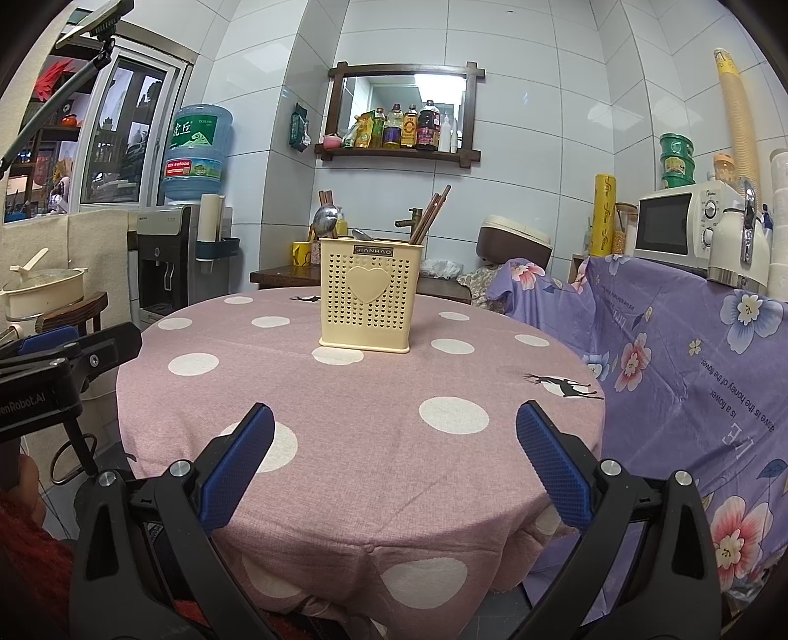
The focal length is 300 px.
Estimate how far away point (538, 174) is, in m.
1.167
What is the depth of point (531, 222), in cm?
123.2
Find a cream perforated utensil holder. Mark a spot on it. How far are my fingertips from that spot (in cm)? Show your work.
Where the fingertips would meet: pixel (397, 401), depth ≈ 12.9 cm
Cream perforated utensil holder: pixel (368, 281), depth ≈ 40.8 cm
Ahead = object depth - fingertip depth = 40.8 - 12.9 = 27.9 cm
Right of the fingertips ≈ -3.8 cm
Down from the fingertips ≈ -8.6 cm
Straight-line distance = √(ahead² + right² + down²) = √(27.9² + (-3.8)² + (-8.6)²) = 29.4 cm
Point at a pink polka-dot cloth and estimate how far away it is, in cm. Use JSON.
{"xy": [395, 498], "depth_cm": 18.0}
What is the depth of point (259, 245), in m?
1.072
